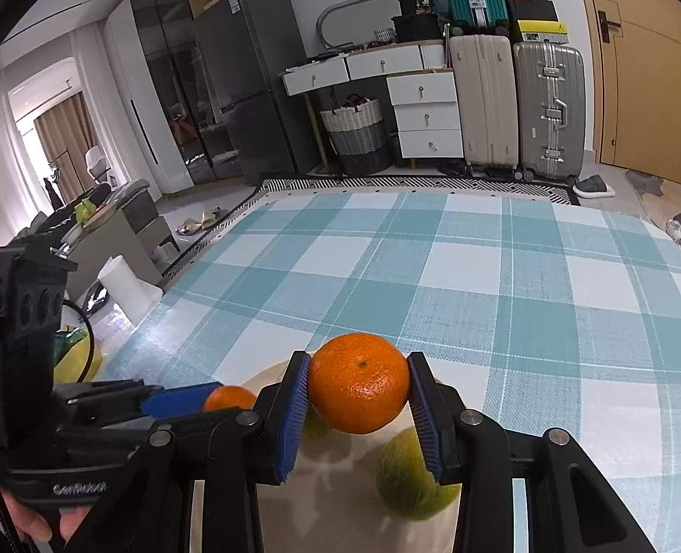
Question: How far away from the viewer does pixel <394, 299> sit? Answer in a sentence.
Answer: The camera is separated from pixel <394, 299> by 30.6 cm.

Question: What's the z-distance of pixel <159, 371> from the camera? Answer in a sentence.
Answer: The camera sees pixel <159, 371> at a depth of 30.4 cm.

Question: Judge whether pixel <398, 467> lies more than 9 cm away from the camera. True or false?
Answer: True

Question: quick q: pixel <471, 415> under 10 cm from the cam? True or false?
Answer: True

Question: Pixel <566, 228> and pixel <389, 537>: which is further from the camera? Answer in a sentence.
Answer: Of pixel <566, 228> and pixel <389, 537>, the more distant from the viewpoint is pixel <566, 228>.

